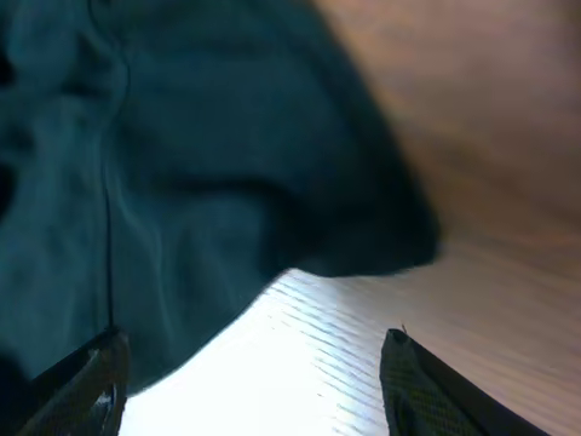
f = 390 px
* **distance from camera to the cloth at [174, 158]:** 7 in
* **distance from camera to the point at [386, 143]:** 6 in
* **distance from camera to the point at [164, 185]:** 7 in
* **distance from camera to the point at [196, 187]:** 7 in
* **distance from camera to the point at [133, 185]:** 7 in
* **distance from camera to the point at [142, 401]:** 7 in
